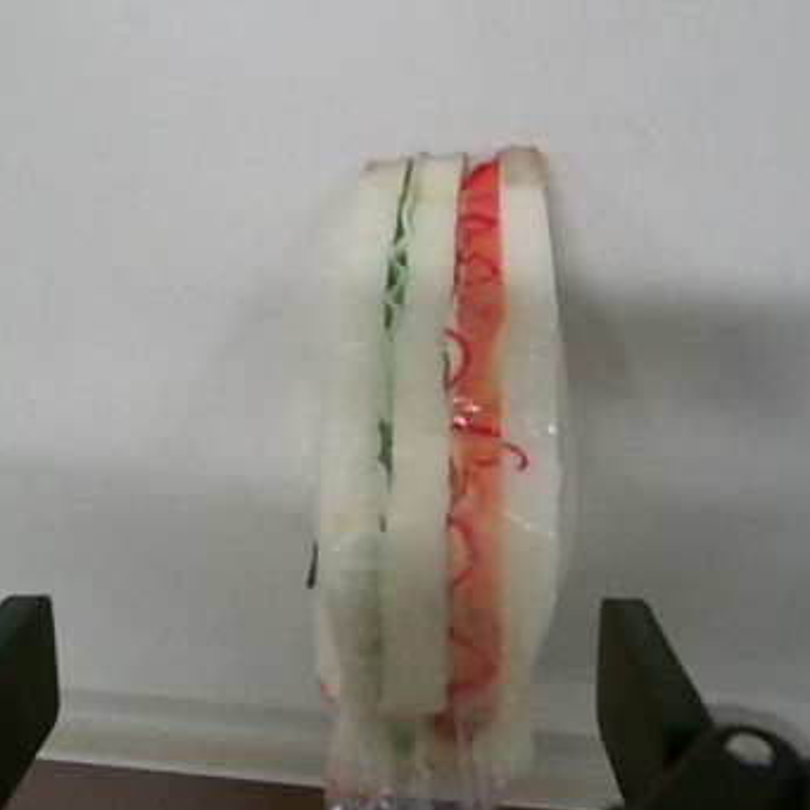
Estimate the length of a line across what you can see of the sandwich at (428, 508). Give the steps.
Physical span ≈ 5.0 cm
Edge pixels: (317, 501), (568, 519)
Span in the image = sqrt((568 - 317)^2 + (519 - 501)^2) = 252 px
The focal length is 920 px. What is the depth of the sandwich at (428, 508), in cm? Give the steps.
Distance from the camera = focal length * physical span / span in the image = 920 * 5.0 / 252 = 18.3 cm
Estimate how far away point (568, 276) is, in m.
0.245
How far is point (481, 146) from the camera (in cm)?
24.0
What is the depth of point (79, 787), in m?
0.301
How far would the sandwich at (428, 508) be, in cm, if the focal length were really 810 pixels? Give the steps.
Distance from the camera = focal length * physical span / span in the image = 810 * 5.0 / 252 = 16.1 cm
